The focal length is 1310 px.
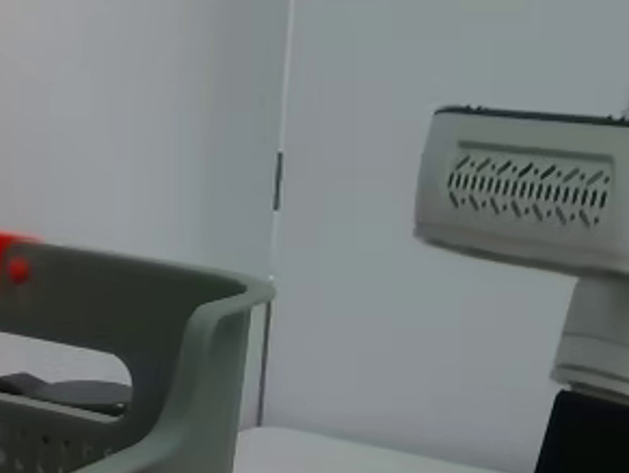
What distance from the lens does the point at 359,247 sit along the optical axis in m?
0.95

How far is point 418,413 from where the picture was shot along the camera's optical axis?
947mm

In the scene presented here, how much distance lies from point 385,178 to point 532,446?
0.21 metres

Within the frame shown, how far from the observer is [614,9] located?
2.823 feet

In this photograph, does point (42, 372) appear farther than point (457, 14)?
No

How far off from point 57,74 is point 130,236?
126mm

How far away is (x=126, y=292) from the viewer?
0.48 m

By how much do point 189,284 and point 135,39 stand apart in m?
0.34

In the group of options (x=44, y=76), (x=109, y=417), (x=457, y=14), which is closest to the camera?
(x=109, y=417)

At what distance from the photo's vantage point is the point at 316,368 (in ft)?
3.20

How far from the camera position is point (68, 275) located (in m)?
0.50

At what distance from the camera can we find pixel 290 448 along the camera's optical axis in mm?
941

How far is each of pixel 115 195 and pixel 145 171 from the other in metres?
0.03

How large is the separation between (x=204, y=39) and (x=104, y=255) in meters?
0.38

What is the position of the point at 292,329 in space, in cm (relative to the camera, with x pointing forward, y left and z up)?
(97.9, 1.6, -6.9)

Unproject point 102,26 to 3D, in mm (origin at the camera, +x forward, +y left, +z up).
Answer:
(748, 119, 118)

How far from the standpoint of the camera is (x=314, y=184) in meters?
0.96

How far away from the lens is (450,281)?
92.6 cm

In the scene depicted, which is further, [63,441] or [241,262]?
[241,262]

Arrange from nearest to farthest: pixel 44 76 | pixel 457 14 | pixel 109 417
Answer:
pixel 109 417 → pixel 44 76 → pixel 457 14

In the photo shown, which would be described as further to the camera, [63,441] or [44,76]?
[44,76]

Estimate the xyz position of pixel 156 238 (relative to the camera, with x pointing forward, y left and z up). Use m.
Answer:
(0.834, 0.099, -0.001)

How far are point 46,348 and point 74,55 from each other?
0.545 ft
